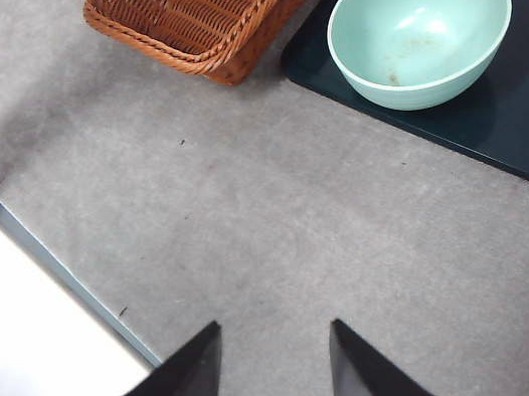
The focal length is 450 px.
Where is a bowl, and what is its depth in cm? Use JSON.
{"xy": [416, 42], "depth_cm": 36.8}
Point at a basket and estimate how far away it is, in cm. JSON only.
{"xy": [195, 22], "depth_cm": 45.6}
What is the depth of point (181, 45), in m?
0.450
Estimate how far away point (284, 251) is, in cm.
34.4
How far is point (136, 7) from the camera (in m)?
0.465
